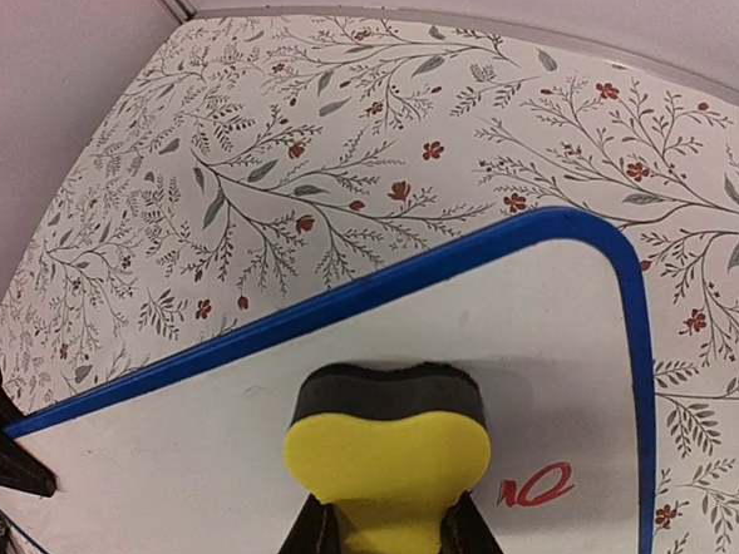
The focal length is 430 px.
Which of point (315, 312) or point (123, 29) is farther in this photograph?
point (123, 29)

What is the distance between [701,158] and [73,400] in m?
0.360

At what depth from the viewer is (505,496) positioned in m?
0.103

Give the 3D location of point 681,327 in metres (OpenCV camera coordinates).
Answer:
(0.180, 0.030, 0.201)

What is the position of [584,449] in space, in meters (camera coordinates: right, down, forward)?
(0.055, 0.044, 0.094)

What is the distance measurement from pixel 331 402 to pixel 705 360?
9.08 inches

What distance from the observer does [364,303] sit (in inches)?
3.15

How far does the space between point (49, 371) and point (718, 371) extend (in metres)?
0.582

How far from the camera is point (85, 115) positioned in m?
0.511

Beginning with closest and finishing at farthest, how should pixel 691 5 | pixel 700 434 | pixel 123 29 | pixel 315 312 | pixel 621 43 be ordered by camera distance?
pixel 315 312
pixel 700 434
pixel 691 5
pixel 621 43
pixel 123 29

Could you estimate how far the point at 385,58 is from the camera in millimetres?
352

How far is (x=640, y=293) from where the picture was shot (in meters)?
0.076

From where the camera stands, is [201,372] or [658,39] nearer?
[201,372]

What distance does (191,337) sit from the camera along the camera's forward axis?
0.313 metres

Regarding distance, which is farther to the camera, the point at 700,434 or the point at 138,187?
the point at 138,187

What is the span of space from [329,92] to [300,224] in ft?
0.441

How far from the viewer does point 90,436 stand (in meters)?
0.104

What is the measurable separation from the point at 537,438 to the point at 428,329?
1.66 inches

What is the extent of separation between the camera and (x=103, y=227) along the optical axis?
0.412 m

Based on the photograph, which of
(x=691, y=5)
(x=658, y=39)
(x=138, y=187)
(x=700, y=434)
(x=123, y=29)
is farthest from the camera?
(x=123, y=29)

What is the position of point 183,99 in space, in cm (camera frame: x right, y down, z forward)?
(-22.0, -20.8, 44.4)

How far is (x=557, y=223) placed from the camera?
0.072 meters

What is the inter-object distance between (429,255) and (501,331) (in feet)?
0.070
